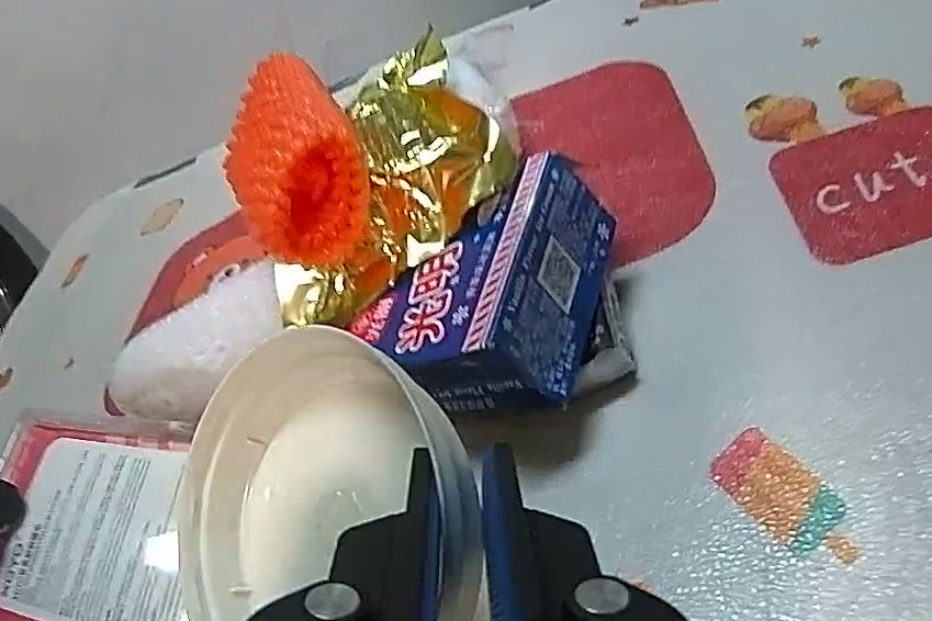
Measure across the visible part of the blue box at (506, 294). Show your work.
Actual size: about 6.2 cm
Opposite edges: (454, 239), (577, 369)
Size in pixels = sqrt((577 - 454)^2 + (369 - 239)^2) = 179 px
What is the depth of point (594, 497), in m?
0.204
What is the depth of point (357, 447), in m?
0.148
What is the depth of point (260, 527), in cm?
15.7
